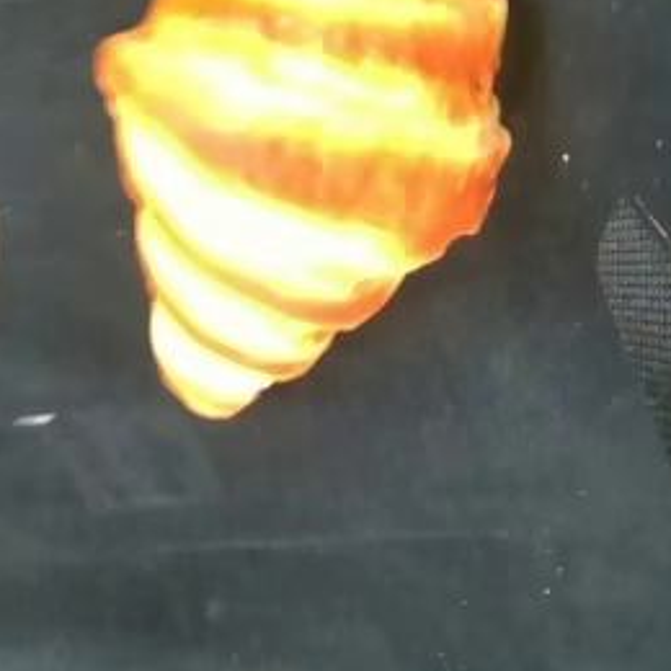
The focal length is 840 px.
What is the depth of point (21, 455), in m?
0.278
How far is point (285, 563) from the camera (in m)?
0.279
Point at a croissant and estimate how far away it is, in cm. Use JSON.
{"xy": [303, 81], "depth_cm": 14.8}
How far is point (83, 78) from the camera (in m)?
0.202
